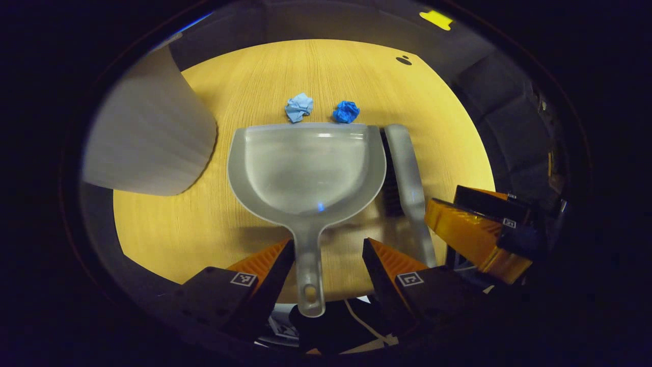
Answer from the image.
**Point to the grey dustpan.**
[305, 168]

